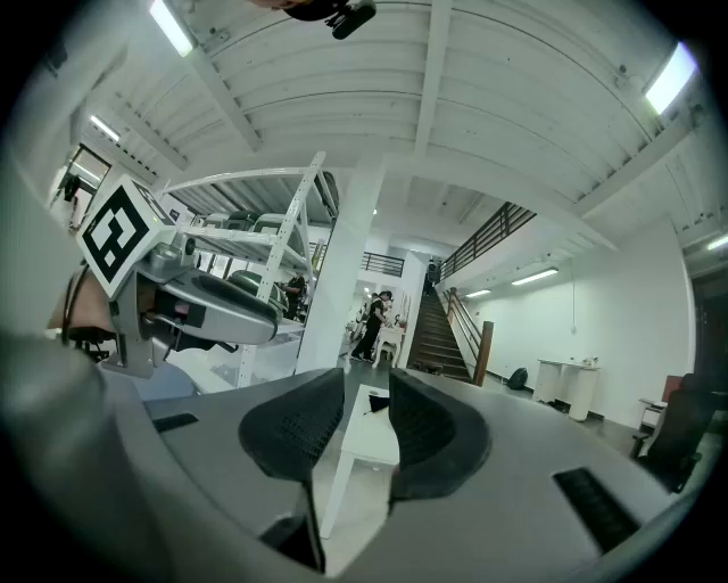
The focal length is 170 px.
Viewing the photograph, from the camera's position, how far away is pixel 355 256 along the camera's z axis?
1.287 m

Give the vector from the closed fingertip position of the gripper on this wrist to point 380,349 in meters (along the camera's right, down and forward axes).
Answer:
(0.261, 1.167, 3.039)

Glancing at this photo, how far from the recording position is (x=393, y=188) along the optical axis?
6376 millimetres

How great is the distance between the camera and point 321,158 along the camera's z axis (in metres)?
0.807

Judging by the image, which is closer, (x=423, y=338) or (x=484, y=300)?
(x=423, y=338)

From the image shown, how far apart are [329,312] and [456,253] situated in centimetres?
574.6

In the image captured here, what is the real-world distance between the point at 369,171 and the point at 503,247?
9.710ft

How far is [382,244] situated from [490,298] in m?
5.024

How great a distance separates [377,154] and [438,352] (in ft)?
12.147

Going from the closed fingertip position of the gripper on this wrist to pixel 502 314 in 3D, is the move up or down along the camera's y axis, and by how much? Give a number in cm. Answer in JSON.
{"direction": "down", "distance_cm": 77.3}

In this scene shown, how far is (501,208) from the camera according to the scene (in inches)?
121.58

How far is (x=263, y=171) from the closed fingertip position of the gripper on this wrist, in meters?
1.175

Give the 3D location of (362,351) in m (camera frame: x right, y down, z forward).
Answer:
(-0.100, 1.377, 3.424)

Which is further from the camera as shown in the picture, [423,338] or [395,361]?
[423,338]

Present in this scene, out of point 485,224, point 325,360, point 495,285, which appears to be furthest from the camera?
point 495,285

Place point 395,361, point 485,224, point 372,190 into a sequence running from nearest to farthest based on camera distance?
point 372,190
point 395,361
point 485,224

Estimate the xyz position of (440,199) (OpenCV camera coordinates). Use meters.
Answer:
(2.979, -3.441, 6.241)

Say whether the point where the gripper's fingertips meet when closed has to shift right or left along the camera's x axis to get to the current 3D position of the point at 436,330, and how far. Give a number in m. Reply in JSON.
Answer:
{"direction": "right", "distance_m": 1.817}

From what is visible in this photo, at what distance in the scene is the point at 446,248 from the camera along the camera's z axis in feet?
24.702

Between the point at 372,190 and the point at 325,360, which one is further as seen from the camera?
the point at 372,190

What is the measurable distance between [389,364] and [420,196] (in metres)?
6.352

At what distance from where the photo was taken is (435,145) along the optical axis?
133.7 centimetres

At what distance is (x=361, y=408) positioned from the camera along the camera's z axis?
29.73 inches

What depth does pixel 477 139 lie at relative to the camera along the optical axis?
1128 millimetres

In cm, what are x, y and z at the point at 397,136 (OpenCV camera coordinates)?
(29.7, -145.5, 135.9)

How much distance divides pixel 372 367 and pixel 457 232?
687.3 centimetres

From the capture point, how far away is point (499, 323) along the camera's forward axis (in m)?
3.990
